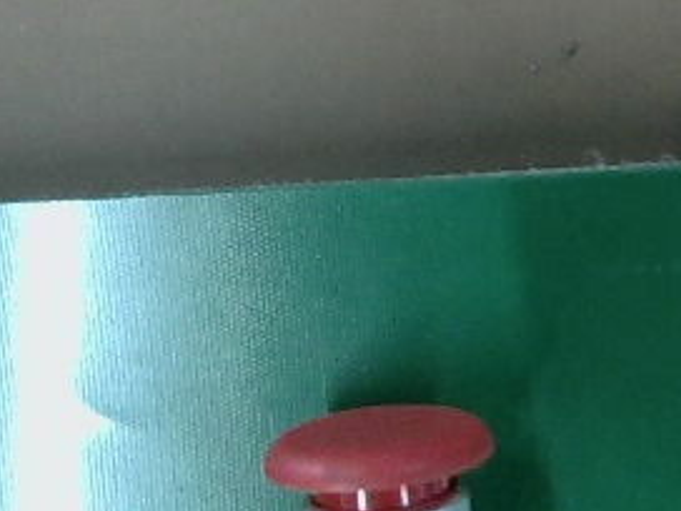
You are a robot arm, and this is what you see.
Query: 13 centimetres: is the surface at x=622, y=88 farther than that from the camera? Return JSON.
Result: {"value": true}
Query: the depth at the surface at x=48, y=144 (centimeters)? Return JSON.
Result: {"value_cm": 30.2}
Query: Q: distance between the surface at x=622, y=88 and the surface at x=386, y=392 (centimeters)? Return JSON.
Result: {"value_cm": 10.5}
